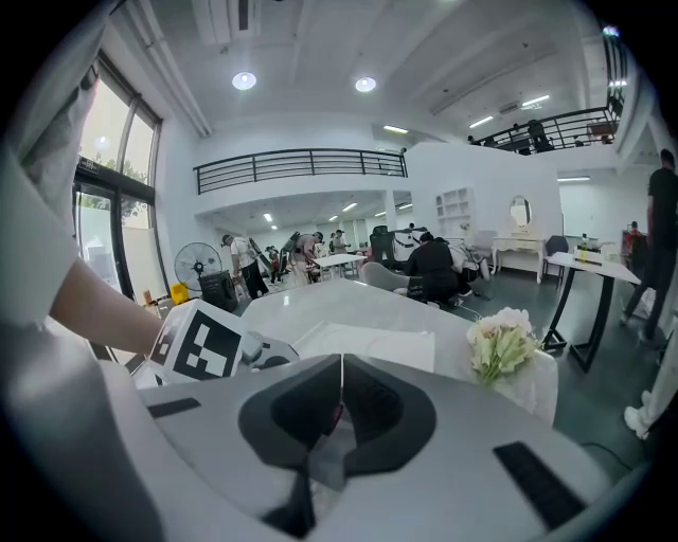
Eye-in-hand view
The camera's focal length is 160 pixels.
The point at (326, 211) is at a depth of 17.1 feet.
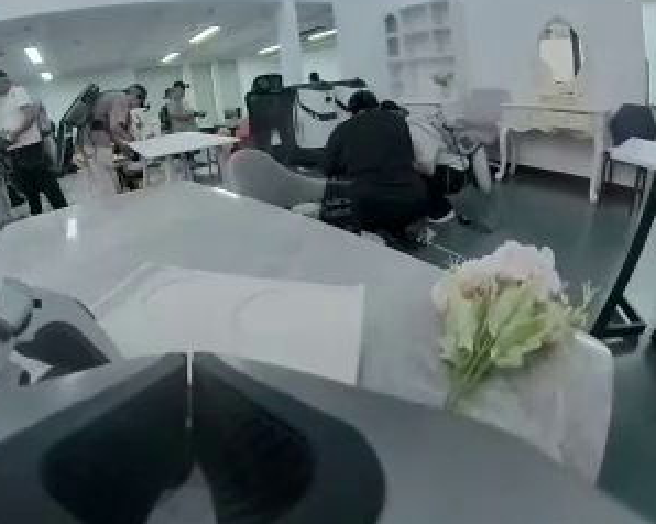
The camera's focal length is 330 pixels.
The point at (414, 243) is at a depth of 7.6 feet.
